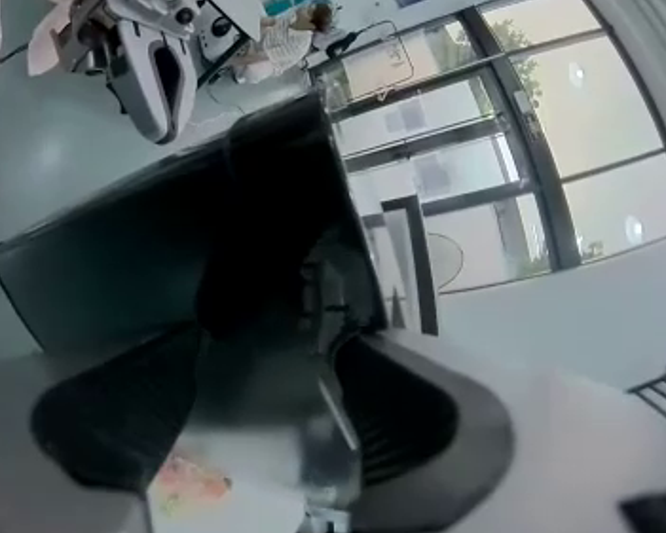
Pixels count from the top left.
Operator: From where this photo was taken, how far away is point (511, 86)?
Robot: 2.84 m
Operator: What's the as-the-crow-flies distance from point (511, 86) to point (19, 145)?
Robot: 4.46 m
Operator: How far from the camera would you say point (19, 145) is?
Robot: 0.68 m
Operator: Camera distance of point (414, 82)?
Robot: 3.20 m
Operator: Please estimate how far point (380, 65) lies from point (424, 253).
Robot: 3.92 m
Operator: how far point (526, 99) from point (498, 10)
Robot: 1.34 m
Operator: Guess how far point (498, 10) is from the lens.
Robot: 2.67 m
